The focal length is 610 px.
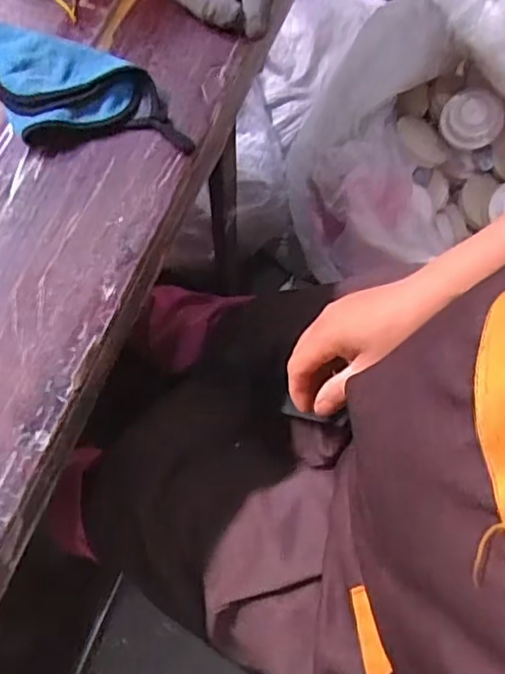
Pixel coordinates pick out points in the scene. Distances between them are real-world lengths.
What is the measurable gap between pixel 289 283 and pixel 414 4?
21.07 inches

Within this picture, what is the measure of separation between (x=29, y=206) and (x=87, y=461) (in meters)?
0.27

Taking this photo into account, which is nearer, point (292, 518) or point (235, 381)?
point (292, 518)

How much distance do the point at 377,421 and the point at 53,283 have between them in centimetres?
27.9

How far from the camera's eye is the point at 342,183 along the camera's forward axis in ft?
2.34

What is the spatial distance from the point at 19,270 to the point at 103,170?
0.347ft

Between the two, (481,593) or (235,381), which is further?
(235,381)

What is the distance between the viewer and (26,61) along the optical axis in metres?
0.50

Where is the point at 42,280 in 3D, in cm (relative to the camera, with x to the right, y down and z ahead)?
(-16.6, -4.4, 47.1)

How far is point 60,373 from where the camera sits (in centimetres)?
45.0

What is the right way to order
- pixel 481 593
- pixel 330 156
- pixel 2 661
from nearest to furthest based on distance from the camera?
pixel 481 593
pixel 330 156
pixel 2 661

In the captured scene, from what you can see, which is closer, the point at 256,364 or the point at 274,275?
the point at 256,364

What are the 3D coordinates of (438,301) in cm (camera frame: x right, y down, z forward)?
(12.6, -2.4, 42.6)

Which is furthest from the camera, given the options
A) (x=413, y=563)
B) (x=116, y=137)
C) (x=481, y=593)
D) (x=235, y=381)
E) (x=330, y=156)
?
(x=330, y=156)

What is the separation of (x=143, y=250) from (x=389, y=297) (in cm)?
19.3

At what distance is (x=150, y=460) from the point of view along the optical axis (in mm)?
626

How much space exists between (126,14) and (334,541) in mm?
478

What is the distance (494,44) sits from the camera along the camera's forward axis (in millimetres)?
701

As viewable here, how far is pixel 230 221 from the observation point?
28.28 inches

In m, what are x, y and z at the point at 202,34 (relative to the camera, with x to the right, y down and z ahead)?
(-0.044, -0.262, 0.525)

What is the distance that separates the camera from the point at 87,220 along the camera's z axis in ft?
1.59

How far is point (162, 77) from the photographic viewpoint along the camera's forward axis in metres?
0.52

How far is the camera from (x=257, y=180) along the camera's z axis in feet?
3.04
